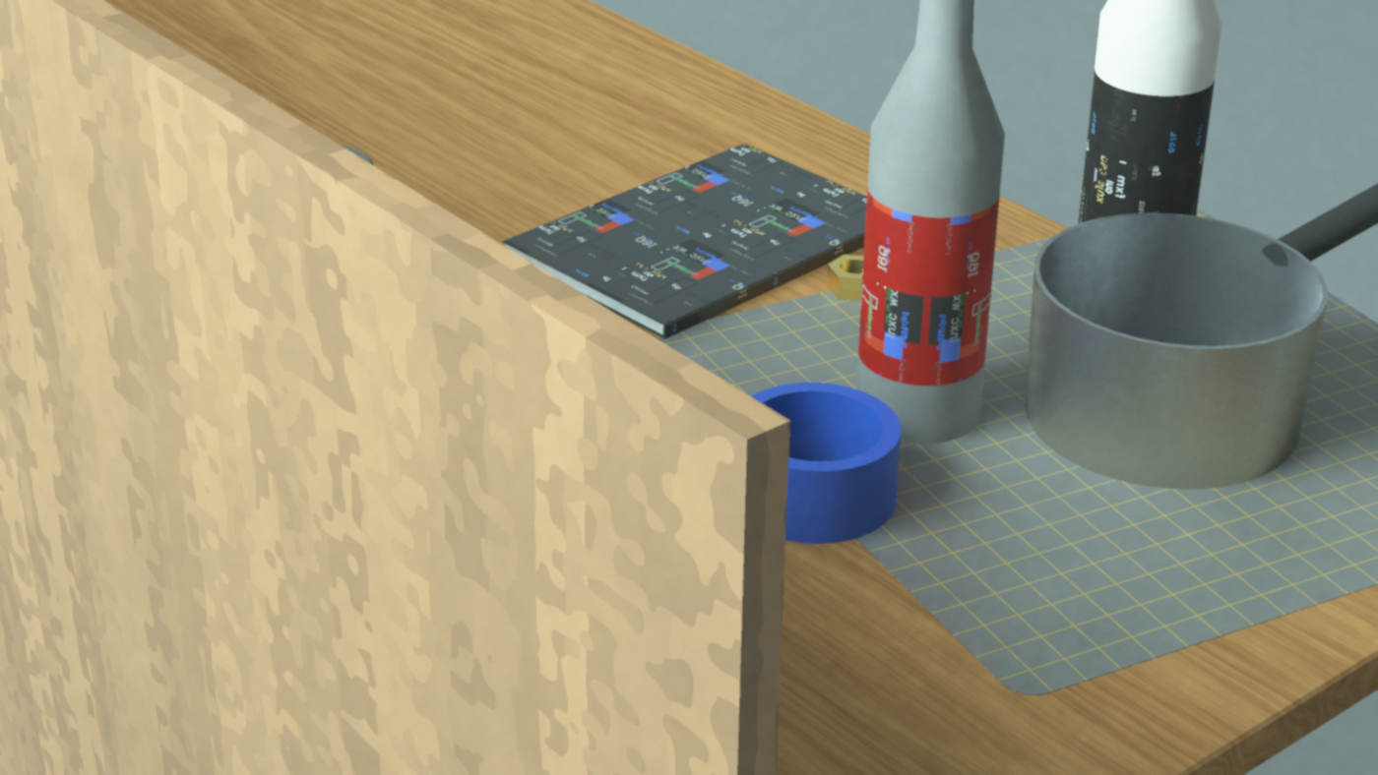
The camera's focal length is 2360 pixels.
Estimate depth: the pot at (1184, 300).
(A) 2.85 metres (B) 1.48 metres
(B) 1.48 metres
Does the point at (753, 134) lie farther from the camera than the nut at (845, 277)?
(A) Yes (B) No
(A) Yes
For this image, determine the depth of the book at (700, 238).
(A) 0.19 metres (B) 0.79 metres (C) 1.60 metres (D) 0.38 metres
(C) 1.60 metres
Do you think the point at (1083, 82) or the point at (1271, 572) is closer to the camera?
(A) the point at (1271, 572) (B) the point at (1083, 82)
(A) the point at (1271, 572)
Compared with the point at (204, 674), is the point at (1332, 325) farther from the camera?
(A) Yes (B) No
(A) Yes
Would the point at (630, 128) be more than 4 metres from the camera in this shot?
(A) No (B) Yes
(A) No
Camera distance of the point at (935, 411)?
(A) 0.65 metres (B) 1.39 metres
(B) 1.39 metres
